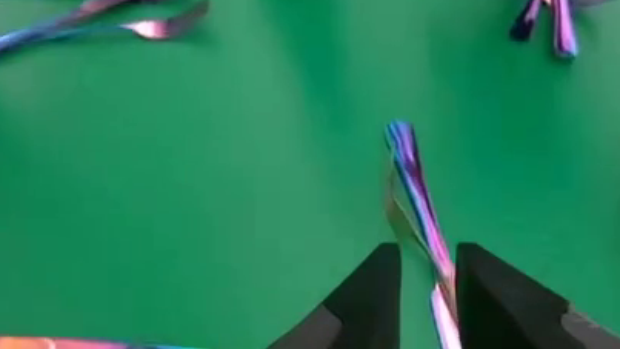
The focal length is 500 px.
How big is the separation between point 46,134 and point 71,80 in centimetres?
5.3

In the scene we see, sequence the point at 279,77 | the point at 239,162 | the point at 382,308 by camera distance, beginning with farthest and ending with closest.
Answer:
the point at 279,77
the point at 239,162
the point at 382,308

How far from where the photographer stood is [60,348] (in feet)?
0.91

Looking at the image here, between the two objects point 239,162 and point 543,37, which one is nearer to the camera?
point 239,162

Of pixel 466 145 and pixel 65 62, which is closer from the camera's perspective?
pixel 466 145

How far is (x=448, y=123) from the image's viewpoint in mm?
348

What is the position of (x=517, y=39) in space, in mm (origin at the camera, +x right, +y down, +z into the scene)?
(173, -113, 393)

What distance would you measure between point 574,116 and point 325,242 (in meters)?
0.21

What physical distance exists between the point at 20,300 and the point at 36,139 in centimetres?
12.1

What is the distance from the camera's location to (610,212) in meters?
0.29

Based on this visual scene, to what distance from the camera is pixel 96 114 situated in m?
0.38

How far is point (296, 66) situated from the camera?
393 millimetres

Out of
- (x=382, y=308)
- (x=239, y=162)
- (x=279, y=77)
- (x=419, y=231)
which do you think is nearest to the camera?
(x=382, y=308)

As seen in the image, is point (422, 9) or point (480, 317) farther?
point (422, 9)

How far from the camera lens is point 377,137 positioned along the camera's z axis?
345mm

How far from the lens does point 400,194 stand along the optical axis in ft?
1.04

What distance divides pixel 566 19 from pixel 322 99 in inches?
8.57

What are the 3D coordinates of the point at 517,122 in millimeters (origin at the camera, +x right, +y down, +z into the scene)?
(151, -38, 343)

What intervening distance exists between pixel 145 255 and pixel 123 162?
7.5 centimetres

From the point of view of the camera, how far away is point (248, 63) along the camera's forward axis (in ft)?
1.31

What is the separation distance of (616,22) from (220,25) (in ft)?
1.11

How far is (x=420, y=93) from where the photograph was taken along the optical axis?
36.7cm

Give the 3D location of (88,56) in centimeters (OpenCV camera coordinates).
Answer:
(-17.1, -9.3, 41.6)
